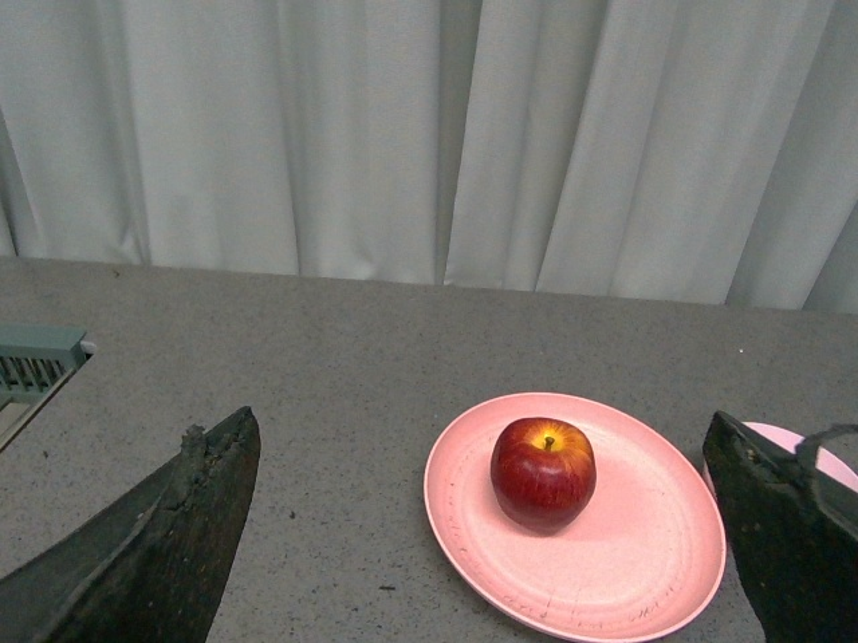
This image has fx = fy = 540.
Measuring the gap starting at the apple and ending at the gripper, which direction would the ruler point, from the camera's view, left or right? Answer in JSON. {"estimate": "left"}
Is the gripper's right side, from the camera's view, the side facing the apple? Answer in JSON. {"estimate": "yes"}
